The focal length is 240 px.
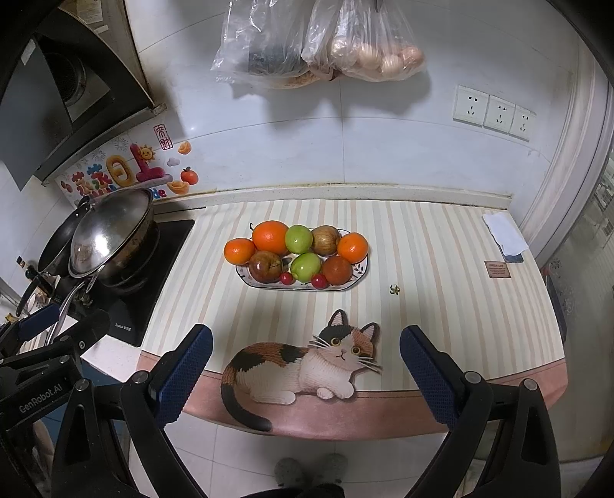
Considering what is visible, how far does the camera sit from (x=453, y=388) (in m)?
0.064

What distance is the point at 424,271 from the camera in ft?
1.520

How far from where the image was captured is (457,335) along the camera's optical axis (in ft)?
1.199

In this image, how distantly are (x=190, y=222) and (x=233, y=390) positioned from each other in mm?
503

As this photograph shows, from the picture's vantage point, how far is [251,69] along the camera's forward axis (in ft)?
0.926

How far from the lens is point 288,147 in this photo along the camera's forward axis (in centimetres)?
53.6

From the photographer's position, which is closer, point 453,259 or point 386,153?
point 453,259

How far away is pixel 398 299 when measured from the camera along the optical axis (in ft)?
1.420

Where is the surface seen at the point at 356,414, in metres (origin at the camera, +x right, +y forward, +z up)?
(0.083, 0.316, -0.248)

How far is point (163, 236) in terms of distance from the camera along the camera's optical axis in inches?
25.05

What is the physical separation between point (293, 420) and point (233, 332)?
202mm

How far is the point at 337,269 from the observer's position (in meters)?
0.426

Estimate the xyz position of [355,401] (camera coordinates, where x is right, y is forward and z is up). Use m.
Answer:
(0.082, 0.330, -0.230)

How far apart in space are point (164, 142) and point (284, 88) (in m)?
0.384

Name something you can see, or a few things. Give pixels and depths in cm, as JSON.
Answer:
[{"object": "plate", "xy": [357, 274], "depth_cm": 45.7}, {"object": "printed cat", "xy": [303, 368], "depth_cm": 37.7}]

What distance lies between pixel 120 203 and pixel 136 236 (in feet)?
0.477

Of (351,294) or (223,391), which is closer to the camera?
(223,391)

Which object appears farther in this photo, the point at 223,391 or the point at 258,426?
the point at 223,391
